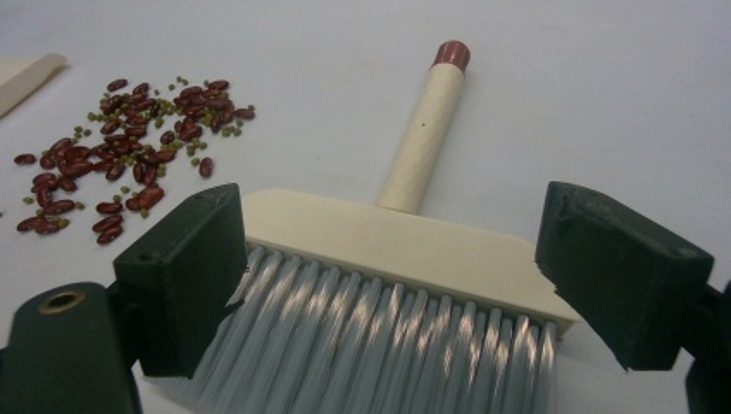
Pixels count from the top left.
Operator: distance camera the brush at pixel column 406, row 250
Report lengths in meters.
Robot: 0.161 meters.
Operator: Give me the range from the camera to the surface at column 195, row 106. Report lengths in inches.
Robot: 10.5 inches.
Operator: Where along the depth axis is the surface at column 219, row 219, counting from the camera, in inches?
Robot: 3.3 inches.
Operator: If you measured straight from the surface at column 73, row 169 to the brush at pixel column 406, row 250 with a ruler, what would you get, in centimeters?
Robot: 22.9 centimeters.
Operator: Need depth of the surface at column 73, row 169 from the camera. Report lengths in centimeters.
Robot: 24.4 centimeters.
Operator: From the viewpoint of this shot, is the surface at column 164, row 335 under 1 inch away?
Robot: No.
